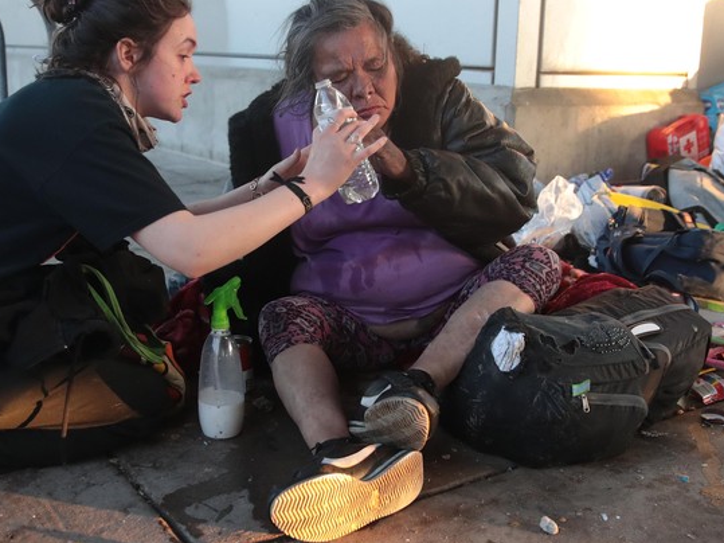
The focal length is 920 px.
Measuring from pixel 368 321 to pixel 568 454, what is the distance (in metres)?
0.79

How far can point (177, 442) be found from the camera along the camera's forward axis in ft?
8.50

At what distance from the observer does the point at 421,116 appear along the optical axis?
2917mm

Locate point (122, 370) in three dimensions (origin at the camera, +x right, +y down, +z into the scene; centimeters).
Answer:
(-64, 26, 245)

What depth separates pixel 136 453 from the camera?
99.0 inches

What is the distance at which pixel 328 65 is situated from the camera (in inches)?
106

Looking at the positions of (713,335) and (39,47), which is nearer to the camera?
(713,335)

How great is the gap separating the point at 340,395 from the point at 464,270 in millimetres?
579

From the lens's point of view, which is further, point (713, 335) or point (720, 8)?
point (720, 8)

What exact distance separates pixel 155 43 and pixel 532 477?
147 cm

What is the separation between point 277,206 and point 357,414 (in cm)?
83

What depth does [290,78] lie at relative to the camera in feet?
9.16

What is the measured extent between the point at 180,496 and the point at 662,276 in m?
2.10

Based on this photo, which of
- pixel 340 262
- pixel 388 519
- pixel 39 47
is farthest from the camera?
pixel 39 47

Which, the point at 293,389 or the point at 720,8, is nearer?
the point at 293,389

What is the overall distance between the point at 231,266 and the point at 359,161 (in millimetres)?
869

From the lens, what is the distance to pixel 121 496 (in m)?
2.27

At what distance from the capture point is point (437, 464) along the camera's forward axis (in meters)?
2.46

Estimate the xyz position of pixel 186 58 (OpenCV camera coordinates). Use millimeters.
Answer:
(-457, -552, 2400)

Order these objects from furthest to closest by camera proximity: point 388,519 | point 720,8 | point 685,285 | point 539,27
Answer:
point 720,8
point 539,27
point 685,285
point 388,519

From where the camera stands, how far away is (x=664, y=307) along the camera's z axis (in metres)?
2.76

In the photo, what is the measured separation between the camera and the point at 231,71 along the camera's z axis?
652 centimetres

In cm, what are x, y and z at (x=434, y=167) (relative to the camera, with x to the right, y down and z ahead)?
(21, -30, 268)
